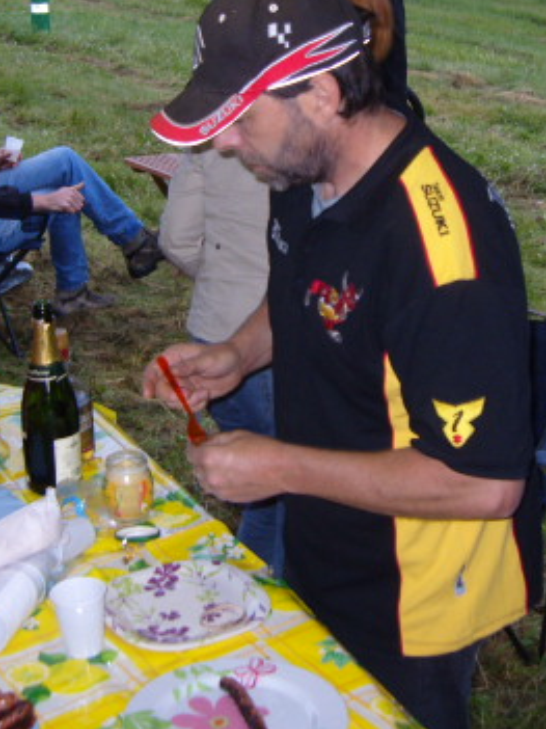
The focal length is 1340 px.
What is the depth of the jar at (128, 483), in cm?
197.6
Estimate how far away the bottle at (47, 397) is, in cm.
205.0
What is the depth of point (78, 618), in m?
1.57
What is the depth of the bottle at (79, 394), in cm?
222.8
